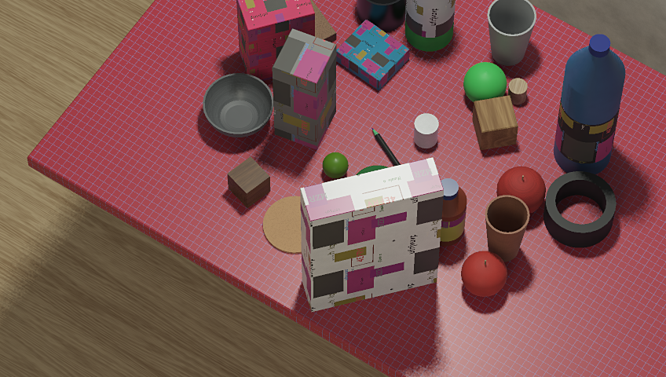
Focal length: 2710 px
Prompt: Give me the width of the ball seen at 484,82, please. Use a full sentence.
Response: The ball seen at 484,82 has a width of 0.06 meters.

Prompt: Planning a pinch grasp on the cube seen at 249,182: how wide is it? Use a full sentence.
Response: A grasp on the cube seen at 249,182 requires a jaw opening of about 0.06 meters.

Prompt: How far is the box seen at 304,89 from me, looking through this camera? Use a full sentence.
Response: The picture puts the box seen at 304,89 at a depth of 3.99 meters.

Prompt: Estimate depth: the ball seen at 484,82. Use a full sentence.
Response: The z-distance from the camera to the ball seen at 484,82 is 4.12 meters.

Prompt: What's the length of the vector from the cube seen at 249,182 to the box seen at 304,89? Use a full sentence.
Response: Taking depth into account, the cube seen at 249,182 and the box seen at 304,89 are 0.17 meters apart.

